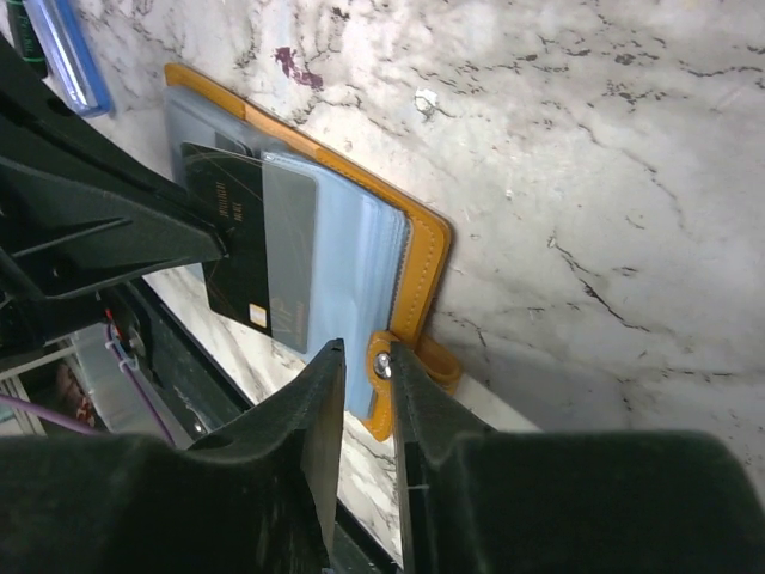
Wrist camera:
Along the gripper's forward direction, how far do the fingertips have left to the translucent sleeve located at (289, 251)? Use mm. 45
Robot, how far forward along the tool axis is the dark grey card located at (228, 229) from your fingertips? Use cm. 5.8
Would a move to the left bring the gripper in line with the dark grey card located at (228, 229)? Yep
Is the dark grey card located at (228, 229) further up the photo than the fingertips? Yep
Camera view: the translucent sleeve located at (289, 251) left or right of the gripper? left
